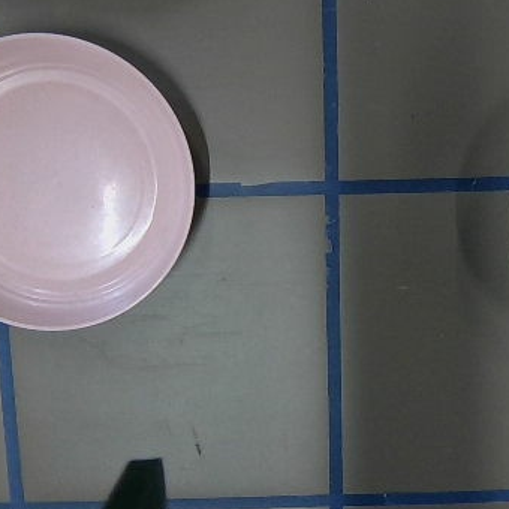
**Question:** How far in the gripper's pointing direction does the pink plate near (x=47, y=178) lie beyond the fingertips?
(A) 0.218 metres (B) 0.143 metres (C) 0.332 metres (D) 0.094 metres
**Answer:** (C)

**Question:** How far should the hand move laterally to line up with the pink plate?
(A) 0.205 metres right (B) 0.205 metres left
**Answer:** (B)

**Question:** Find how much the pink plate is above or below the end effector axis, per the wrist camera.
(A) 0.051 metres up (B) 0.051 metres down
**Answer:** (A)

